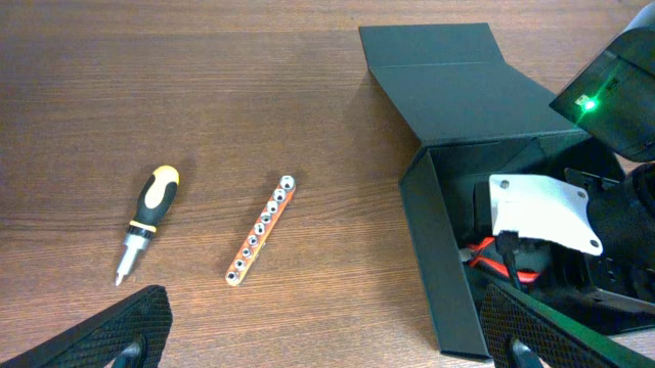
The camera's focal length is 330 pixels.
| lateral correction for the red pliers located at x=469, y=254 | right |
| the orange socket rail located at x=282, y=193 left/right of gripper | left |
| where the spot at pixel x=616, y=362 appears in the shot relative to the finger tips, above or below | below |
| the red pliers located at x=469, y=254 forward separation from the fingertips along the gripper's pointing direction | 20.7 centimetres |
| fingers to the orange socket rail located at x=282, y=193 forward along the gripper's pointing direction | 23.0 centimetres |
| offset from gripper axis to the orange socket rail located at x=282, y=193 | 4.6 centimetres to the left, 8.5 centimetres down |
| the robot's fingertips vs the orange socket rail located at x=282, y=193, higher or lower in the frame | lower |
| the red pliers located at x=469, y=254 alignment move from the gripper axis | 14.7 centimetres to the right, 14.4 centimetres down |
